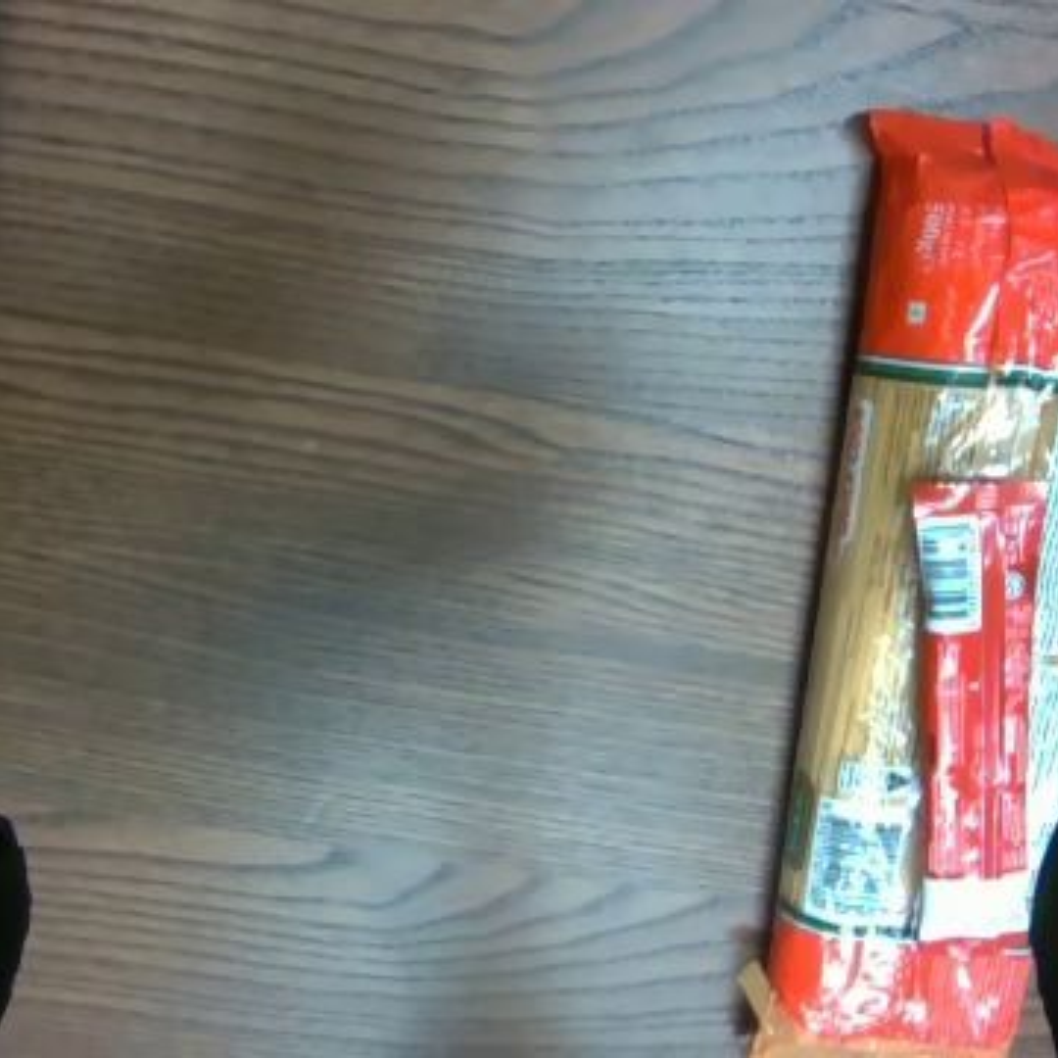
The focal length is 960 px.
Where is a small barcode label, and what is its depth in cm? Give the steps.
Position in the image: (944, 533)
Endpoints: (949, 518), (949, 633)
Size in the image = 633 − 518 = 115 px
Actual size ≈ 3.2 cm
Depth = focal length × actual size / size in the image = 960 × 3.2 / 115 = 26.7 cm
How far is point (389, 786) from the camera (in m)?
0.323
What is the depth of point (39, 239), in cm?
27.4
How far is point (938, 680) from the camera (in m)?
0.269
